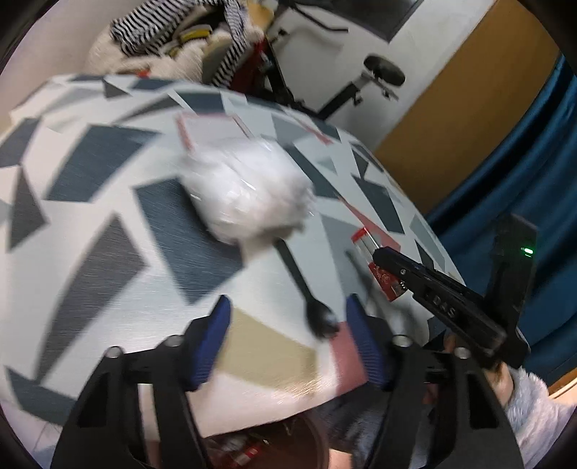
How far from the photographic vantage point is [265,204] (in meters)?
0.163

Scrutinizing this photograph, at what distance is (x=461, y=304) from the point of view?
0.110 meters

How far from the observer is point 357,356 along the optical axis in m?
0.177

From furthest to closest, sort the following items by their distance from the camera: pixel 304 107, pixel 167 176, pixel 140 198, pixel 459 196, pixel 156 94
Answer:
pixel 304 107 → pixel 459 196 → pixel 156 94 → pixel 167 176 → pixel 140 198

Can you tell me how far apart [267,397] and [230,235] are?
0.402 feet

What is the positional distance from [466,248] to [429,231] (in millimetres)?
125

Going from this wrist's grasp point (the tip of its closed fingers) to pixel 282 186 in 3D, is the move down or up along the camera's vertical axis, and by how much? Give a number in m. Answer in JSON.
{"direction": "up", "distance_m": 0.078}

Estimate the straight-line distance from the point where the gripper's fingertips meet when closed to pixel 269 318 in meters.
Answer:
0.044

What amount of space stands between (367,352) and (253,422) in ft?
0.332

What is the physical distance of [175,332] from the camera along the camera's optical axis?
125mm

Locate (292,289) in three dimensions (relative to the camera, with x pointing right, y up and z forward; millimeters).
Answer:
(5, -43, 190)

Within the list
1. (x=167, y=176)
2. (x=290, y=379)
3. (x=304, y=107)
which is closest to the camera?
(x=290, y=379)

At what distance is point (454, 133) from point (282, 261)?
69.7 cm

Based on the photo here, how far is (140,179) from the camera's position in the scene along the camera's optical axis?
0.179m

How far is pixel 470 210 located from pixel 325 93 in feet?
3.254

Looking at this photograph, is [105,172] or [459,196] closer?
[105,172]

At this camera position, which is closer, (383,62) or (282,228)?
(282,228)

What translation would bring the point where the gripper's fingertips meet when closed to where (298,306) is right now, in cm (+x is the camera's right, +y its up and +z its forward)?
(1.0, -2.2, 5.2)

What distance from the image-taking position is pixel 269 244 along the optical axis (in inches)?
8.22

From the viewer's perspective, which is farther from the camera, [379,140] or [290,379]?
[379,140]

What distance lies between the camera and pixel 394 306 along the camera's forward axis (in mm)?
239

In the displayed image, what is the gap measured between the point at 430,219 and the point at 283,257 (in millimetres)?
680

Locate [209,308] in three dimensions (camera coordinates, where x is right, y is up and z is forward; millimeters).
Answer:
(-55, -49, 146)

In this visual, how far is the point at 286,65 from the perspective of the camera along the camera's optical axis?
1037 millimetres

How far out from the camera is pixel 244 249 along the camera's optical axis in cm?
19.2

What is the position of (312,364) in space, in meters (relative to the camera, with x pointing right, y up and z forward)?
(0.020, -0.098, 0.155)

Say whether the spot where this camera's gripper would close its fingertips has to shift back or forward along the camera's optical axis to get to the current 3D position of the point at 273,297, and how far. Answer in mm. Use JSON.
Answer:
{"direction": "forward", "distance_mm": 47}
